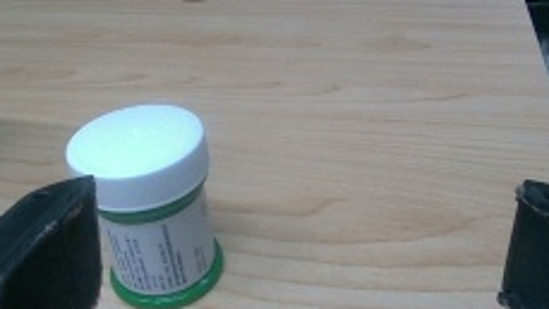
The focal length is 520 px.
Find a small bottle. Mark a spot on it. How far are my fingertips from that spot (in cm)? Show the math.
Where the fingertips would meet: at (292, 214), depth ≈ 11.2 cm
Small bottle: at (140, 149), depth ≈ 14.8 cm
Forward = object depth - fingertip depth = 14.8 - 11.2 = 3.6 cm
Right of the fingertips ≈ -4.0 cm
Down from the fingertips ≈ -1.6 cm
Straight-line distance = √(forward² + right² + down²) = √(3.6² + (-4.0)² + (-1.6)²) = 5.6 cm
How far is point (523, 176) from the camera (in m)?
0.212
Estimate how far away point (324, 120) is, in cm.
25.8
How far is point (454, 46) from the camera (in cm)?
31.7
